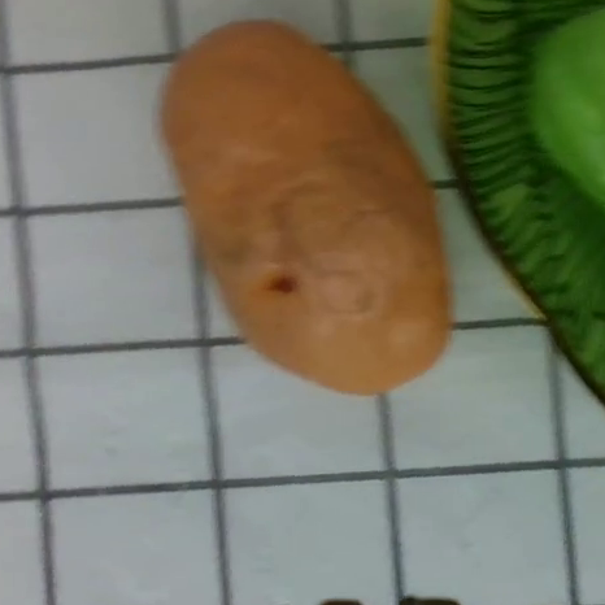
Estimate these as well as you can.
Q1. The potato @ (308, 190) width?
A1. 5.5 centimeters

